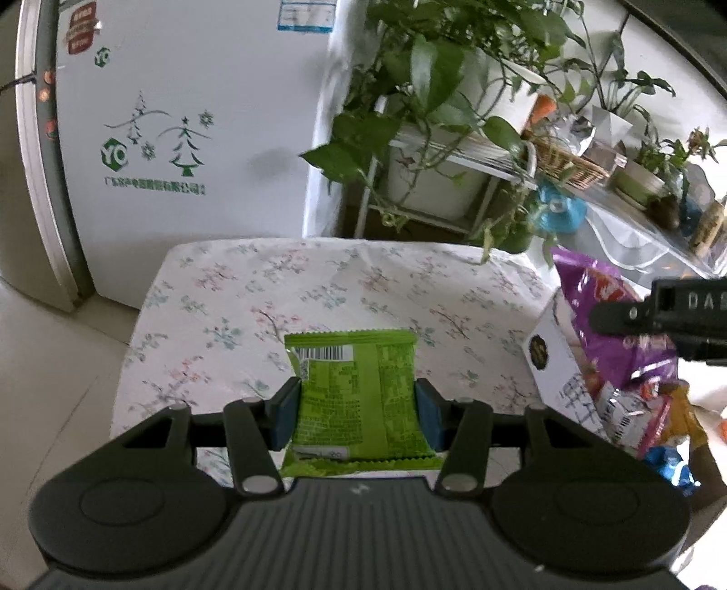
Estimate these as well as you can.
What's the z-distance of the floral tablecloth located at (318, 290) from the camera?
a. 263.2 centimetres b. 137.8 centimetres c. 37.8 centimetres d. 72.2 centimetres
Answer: c
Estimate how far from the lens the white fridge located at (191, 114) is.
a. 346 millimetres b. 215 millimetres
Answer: a
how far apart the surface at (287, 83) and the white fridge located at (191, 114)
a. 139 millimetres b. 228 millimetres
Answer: a
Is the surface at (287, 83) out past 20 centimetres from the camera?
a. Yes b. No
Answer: a
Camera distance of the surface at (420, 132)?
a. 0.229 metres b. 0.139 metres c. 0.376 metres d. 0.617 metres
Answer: c
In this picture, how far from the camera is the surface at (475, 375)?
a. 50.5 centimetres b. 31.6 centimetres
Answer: b
